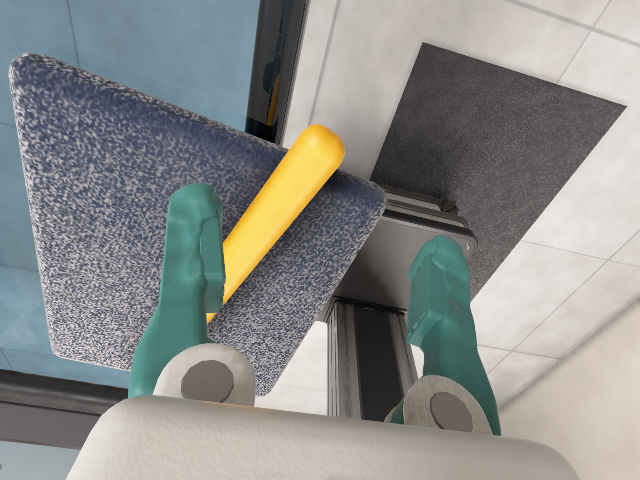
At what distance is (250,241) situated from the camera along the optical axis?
0.639ft

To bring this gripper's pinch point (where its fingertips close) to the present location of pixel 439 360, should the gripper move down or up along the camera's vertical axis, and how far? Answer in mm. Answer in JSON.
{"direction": "down", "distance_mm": 34}

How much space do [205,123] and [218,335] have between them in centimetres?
18.4

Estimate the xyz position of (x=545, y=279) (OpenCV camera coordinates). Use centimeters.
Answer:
(88.8, 15.6, 128.5)

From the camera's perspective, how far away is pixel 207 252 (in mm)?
89

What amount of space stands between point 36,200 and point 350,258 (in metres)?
0.205

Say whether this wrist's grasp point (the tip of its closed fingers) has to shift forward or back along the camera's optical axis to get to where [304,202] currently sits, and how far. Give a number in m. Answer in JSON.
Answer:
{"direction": "forward", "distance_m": 0.058}

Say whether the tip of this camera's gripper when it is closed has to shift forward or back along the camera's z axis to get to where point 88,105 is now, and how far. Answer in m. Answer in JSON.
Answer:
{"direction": "forward", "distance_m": 0.046}

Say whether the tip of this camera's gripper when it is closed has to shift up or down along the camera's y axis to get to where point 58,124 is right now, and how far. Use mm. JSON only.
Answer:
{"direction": "up", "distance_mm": 59}

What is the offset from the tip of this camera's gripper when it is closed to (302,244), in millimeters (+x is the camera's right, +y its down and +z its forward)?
(-13, 6, 101)

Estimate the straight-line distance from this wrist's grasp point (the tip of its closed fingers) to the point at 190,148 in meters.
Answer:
0.106

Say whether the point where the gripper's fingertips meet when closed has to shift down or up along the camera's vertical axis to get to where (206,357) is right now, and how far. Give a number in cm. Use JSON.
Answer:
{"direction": "down", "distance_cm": 2.6}

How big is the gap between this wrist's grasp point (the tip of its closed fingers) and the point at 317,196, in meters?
0.082

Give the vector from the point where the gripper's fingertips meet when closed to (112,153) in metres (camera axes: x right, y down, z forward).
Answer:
(-0.118, -0.046, 0.061)

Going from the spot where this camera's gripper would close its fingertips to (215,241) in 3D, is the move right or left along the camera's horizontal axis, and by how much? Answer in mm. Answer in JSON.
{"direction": "left", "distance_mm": 31}

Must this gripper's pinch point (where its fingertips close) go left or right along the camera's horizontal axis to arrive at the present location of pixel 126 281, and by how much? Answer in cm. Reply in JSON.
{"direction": "left", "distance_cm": 14.7}

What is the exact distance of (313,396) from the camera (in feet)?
6.086

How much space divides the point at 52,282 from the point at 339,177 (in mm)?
231

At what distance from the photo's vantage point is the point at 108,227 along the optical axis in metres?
0.216

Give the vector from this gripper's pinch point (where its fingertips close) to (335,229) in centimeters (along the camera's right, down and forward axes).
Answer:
(0.9, -0.4, 9.3)
